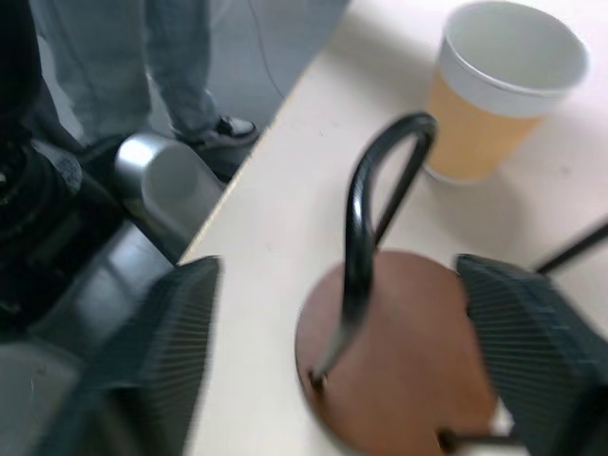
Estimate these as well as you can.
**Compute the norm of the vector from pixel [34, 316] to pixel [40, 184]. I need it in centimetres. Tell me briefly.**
About 12.0cm, straight-line.

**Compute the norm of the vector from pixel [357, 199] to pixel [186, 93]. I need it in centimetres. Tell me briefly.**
About 107.4cm, straight-line.

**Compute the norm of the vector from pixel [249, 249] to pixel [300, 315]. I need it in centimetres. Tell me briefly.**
About 5.2cm, straight-line.

